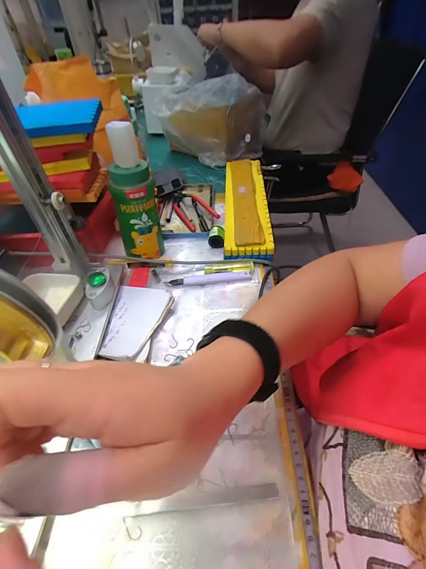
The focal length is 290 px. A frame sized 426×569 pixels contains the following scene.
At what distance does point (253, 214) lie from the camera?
0.506 m

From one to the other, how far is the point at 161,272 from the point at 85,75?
303mm

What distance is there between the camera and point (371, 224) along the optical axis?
144.5 cm

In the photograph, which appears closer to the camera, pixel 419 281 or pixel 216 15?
pixel 419 281

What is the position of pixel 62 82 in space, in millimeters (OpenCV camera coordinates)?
(-219, -294, 416)

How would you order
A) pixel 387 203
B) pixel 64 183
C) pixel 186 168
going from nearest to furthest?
pixel 64 183 < pixel 186 168 < pixel 387 203

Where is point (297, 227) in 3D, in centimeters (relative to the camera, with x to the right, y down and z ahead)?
(47.0, -31.6, 159.1)

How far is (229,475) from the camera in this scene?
0.259m

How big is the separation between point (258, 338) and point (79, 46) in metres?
1.667

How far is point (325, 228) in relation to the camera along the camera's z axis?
145.4 centimetres

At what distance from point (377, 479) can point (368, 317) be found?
0.142 m

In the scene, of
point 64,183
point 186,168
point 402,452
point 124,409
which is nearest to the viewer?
point 124,409

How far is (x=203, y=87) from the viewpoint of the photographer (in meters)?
0.602

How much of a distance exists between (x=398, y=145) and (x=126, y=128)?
1256 mm

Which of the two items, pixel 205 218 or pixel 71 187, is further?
pixel 205 218

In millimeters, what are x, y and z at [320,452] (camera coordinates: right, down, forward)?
(98, 152, 260)

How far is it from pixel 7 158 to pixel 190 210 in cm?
32.9

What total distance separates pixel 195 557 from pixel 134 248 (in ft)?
1.227

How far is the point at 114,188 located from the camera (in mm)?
397

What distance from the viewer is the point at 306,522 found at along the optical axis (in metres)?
0.234

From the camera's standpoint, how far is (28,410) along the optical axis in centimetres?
10.2

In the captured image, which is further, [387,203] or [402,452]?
[387,203]

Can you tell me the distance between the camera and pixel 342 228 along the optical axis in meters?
1.468
